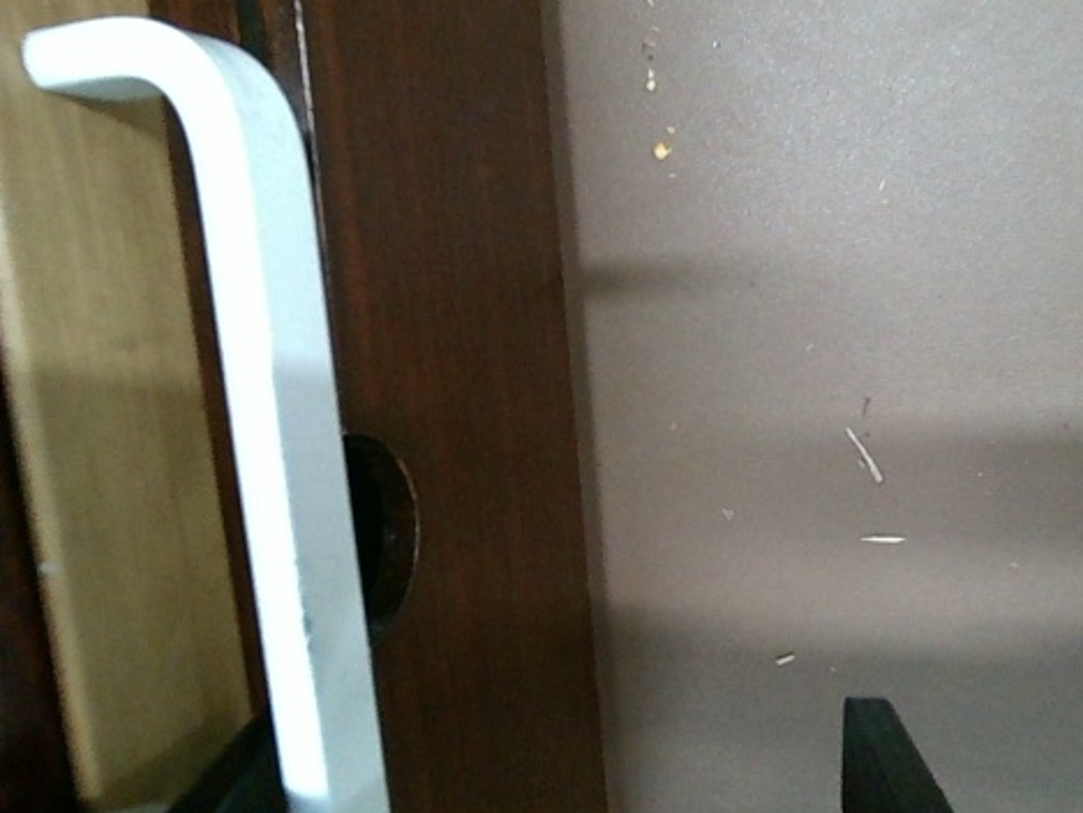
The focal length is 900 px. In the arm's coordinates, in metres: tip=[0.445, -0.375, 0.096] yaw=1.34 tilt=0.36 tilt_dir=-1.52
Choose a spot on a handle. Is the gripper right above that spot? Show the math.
Handle: at (273, 442)
Spot straight below the gripper: (722, 532)
Error right in the picture ≈ -0.018 m
Error up in the picture ≈ 0.065 m
Picture right, in the arm's axes = (cos(yaw), sin(yaw)) = (cos(1.34), sin(1.34)) = (0.229, 0.973)
Picture up, in the arm's axes = (-sin(yaw), cos(yaw)) = (-0.973, 0.229)
Move = error right × picture right + error up × picture up = -0.018 × (0.229, 0.973) + 0.065 × (-0.973, 0.229) = (-0.067, -0.003) m
Target = tip + move = (0.445, -0.375) + (-0.067, -0.003) = (0.378, -0.378) m
Length of the move = √((-0.067)² + (-0.003)²) = 0.067 m
Lined up (within 0.02 m)? 0.067 ≥ 0.02, so no
